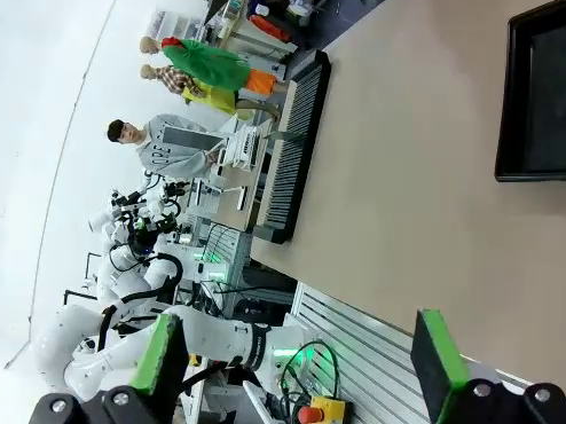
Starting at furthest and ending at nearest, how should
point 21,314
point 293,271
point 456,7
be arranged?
point 21,314 > point 293,271 > point 456,7

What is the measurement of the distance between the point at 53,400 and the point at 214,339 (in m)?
0.950

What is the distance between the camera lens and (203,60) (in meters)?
3.632

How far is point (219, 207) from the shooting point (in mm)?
2752

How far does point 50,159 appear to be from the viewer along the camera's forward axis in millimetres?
4679

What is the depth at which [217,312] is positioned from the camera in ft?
7.109

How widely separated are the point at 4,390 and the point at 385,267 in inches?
177.13

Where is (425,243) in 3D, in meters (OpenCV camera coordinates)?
(0.184, 0.041, 0.511)

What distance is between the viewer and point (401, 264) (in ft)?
1.804

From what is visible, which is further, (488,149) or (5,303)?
(5,303)

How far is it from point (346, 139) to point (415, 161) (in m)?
0.255

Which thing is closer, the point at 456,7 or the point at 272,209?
the point at 456,7

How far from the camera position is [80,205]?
4888mm

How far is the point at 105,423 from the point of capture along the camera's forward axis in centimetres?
8.9

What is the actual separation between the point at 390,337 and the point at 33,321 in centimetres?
549.4

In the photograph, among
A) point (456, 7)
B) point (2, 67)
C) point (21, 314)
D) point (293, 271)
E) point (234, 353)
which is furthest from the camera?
point (21, 314)

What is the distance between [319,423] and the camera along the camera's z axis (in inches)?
30.72

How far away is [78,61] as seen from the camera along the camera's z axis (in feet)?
15.261

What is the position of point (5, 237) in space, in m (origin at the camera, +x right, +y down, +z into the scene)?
(-3.635, 0.353, 4.543)

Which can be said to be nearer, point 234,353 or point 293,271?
point 293,271

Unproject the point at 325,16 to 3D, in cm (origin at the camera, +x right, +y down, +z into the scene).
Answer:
(45.4, -207.4, 403.4)

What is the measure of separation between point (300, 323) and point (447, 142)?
76.6cm

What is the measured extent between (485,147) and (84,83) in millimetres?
5344
